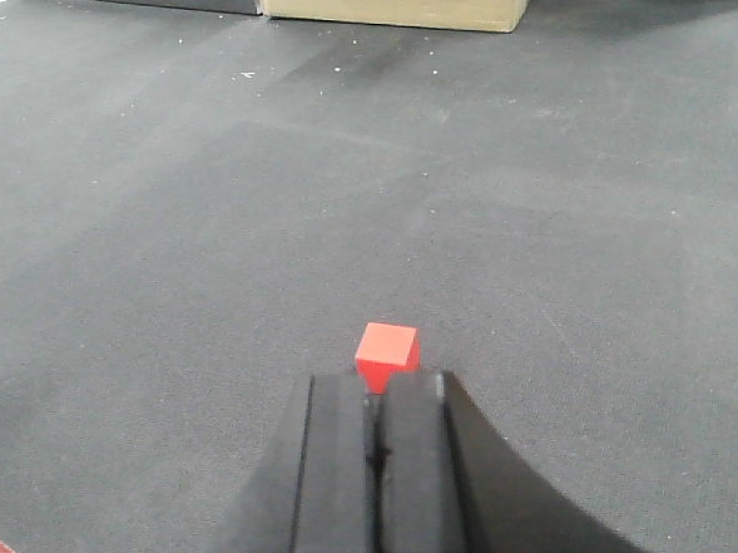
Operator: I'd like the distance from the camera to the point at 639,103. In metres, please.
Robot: 0.737
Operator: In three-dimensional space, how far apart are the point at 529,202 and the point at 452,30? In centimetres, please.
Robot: 48.9
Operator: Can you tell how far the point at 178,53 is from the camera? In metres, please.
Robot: 0.994
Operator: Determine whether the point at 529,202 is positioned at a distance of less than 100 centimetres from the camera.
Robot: Yes
